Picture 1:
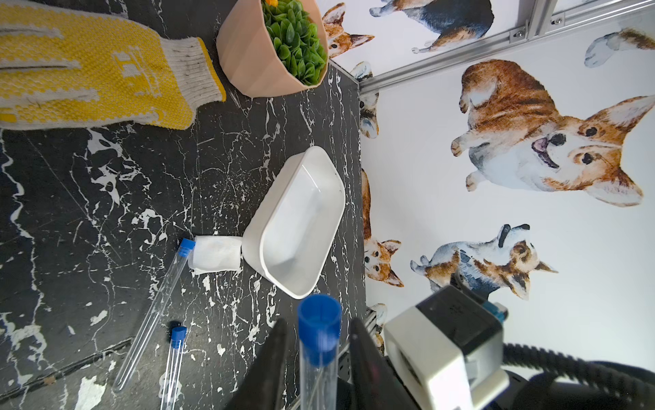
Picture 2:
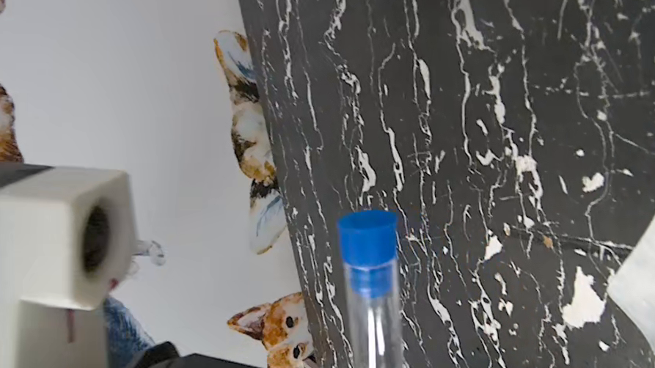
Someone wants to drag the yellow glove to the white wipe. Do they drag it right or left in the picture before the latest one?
Right.
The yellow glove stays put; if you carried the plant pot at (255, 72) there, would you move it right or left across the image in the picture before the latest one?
Left.
